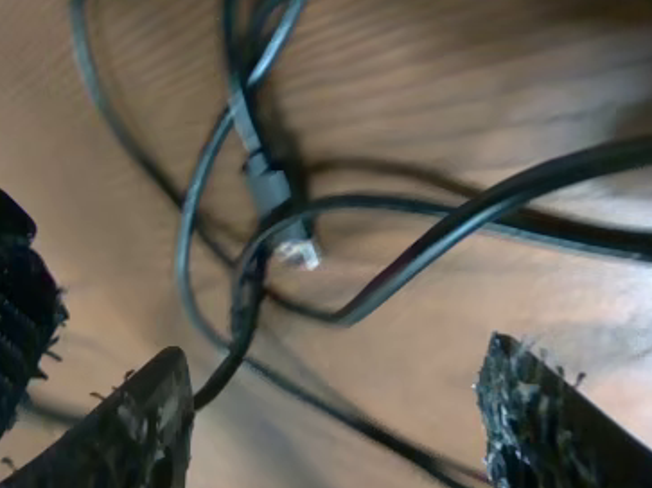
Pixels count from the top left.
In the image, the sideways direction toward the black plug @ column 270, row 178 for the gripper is left.
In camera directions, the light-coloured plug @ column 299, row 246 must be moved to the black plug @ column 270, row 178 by 0.3 inches to the left, 0.8 inches up and 0.6 inches back.
